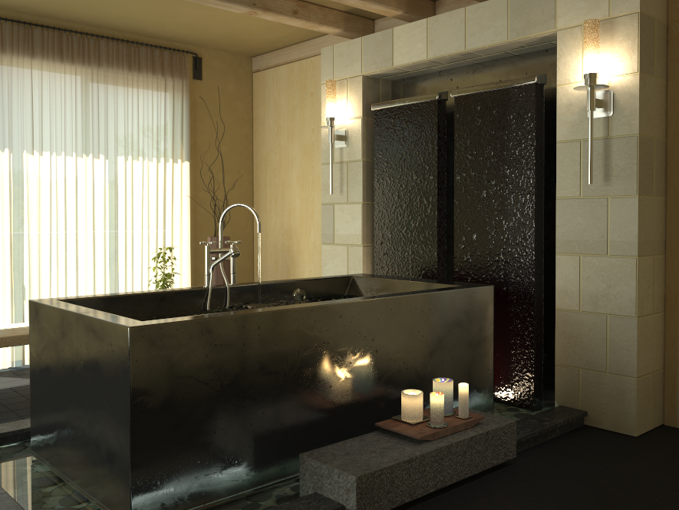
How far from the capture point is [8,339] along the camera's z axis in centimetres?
422

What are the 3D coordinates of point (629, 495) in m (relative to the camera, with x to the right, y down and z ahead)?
(1.17, 0.97, 2.77)

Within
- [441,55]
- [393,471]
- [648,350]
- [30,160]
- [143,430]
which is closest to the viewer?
[143,430]

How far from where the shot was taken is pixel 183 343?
2515 millimetres

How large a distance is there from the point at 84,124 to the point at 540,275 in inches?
145

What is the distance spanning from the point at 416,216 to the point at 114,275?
8.58 feet

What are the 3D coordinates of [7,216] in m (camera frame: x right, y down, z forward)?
(-2.46, -0.29, 5.05)

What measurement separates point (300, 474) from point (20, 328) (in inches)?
106

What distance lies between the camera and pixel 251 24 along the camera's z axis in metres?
5.35

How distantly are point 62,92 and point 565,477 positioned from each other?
14.7 feet

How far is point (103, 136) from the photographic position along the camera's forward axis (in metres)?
5.49

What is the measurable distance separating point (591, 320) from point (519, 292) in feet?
1.57

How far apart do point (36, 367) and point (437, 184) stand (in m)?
2.59

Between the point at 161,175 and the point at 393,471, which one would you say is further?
the point at 161,175

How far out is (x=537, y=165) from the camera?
3883mm

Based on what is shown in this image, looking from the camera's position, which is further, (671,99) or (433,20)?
(433,20)

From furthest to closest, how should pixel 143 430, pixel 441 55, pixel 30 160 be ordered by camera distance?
pixel 30 160
pixel 441 55
pixel 143 430

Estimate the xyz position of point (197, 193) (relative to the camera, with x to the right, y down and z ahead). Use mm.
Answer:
(-1278, -550, 6121)

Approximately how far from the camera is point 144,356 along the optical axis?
241 cm

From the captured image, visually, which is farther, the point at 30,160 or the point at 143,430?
the point at 30,160

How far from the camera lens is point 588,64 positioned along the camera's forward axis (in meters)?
3.44

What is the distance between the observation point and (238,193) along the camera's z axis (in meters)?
6.41

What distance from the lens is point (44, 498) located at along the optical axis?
2.74 m
